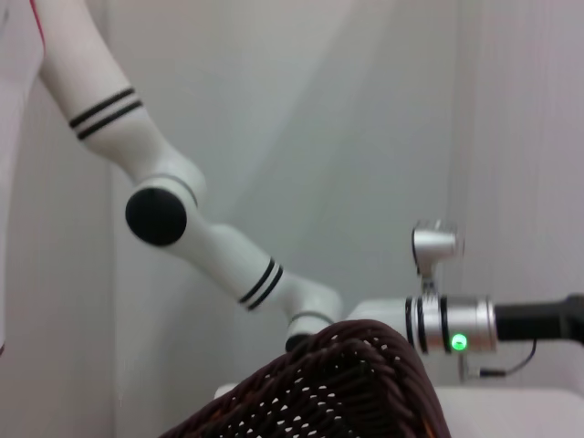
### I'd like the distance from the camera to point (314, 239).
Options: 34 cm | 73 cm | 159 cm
159 cm

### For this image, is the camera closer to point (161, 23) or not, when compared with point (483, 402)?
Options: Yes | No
No

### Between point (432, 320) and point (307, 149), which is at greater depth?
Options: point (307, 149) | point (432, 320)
point (307, 149)

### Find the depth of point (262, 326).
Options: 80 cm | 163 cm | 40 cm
163 cm

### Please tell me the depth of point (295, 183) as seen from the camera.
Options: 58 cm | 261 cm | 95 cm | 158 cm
158 cm

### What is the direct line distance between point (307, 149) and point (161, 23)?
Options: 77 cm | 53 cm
53 cm

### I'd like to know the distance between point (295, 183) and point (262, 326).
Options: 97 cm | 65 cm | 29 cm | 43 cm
43 cm

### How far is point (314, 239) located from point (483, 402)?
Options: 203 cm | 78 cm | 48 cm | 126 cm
78 cm

